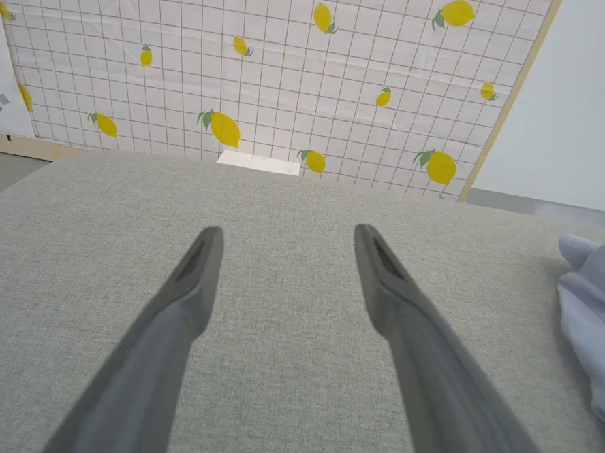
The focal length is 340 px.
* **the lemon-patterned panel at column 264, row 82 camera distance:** 78.5 cm
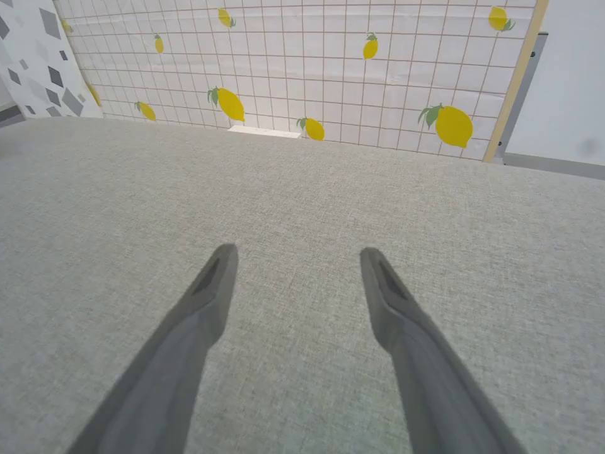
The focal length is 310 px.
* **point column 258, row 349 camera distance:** 13.1 cm
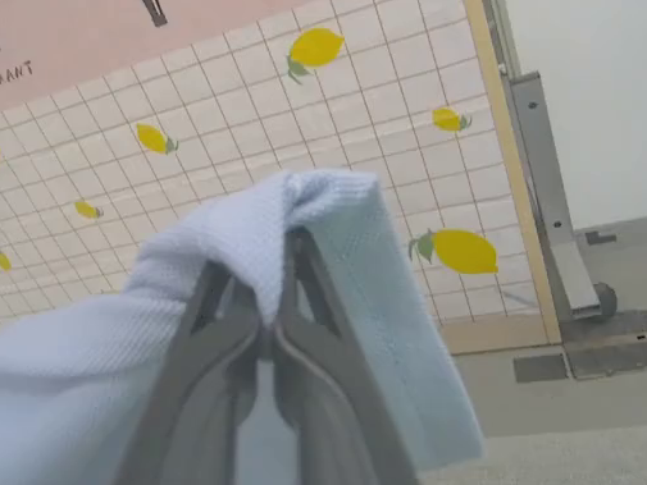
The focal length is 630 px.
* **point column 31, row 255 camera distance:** 107.0 cm
